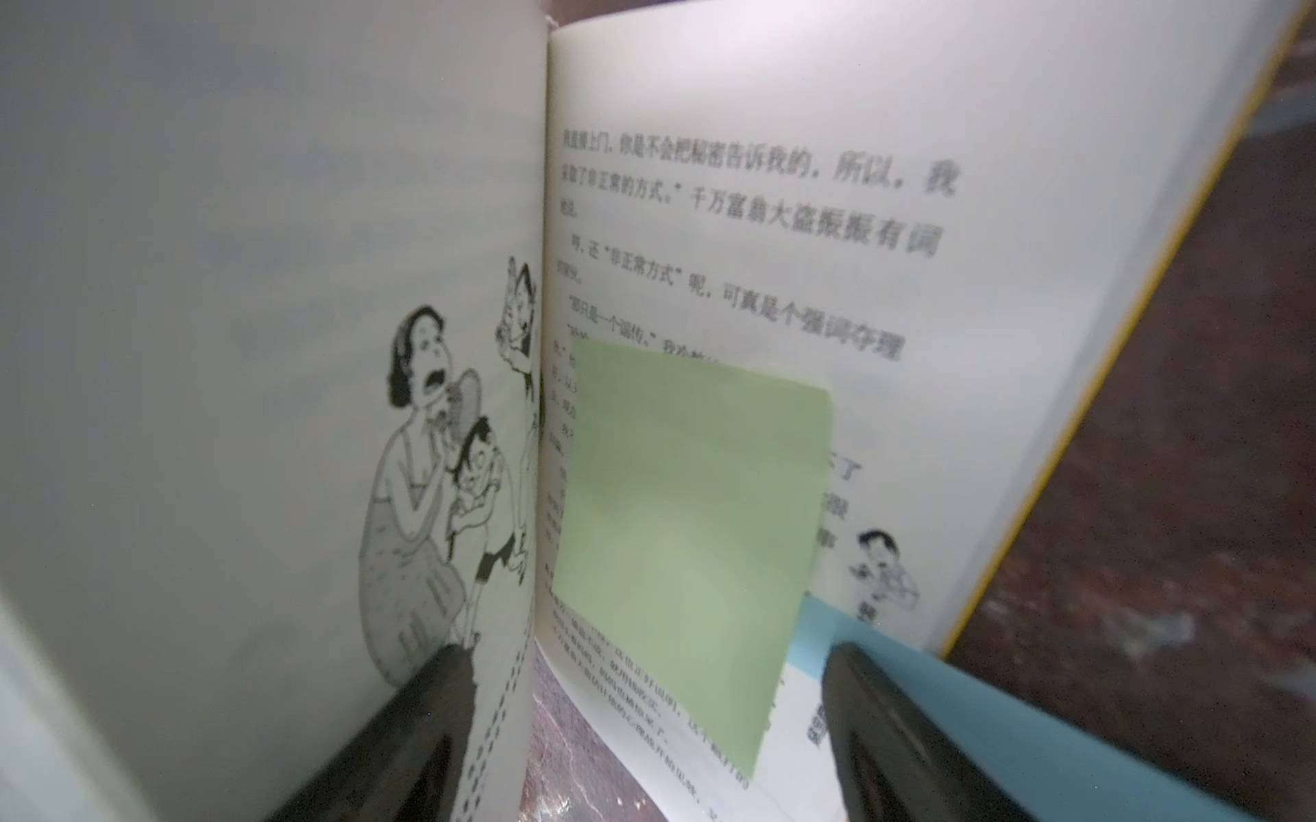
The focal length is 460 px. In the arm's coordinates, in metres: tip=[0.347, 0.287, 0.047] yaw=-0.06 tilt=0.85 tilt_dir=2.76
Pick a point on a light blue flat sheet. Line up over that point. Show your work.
Light blue flat sheet: pixel (998, 712)
Where the gripper would land: (722, 615)
Gap right in the image ≈ 0.052 m
Gap up in the image ≈ 0.005 m, after correcting for the viewing angle (in raw pixels, the point is below the landing spot)
Image right, in the arm's axes = (cos(yaw), sin(yaw)) = (cos(-0.06), sin(-0.06)) = (0.998, -0.060)
Image up, in the arm's axes = (-sin(yaw), cos(yaw)) = (0.060, 0.998)
Move = gap right * image right + gap up * image up = 0.052 * (0.998, -0.060) + 0.005 * (0.060, 0.998) = (0.052, 0.002) m
New position = tip + move = (0.347, 0.287) + (0.052, 0.002) = (0.399, 0.289) m
Distance to move = sqrt(0.052^2 + 0.002^2) = 0.052 m
Lined up before moving (within 0.02 m)? 0.052 >= 0.02, so no
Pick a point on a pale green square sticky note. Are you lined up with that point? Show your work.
Pale green square sticky note: pixel (694, 526)
Where the gripper would land: (722, 615)
Gap right in the image ≈ -0.008 m
Gap up in the image ≈ 0.020 m
Image right, in the arm's axes = (cos(yaw), sin(yaw)) = (cos(-0.06), sin(-0.06)) = (0.998, -0.060)
Image up, in the arm's axes = (-sin(yaw), cos(yaw)) = (0.060, 0.998)
Move = gap right * image right + gap up * image up = -0.008 * (0.998, -0.060) + 0.020 * (0.060, 0.998) = (-0.007, 0.020) m
New position = tip + move = (0.347, 0.287) + (-0.007, 0.020) = (0.340, 0.307) m
Distance to move = sqrt((-0.007)^2 + 0.020^2) = 0.021 m
Lined up (within 0.02 m)? 0.021 >= 0.02, so no
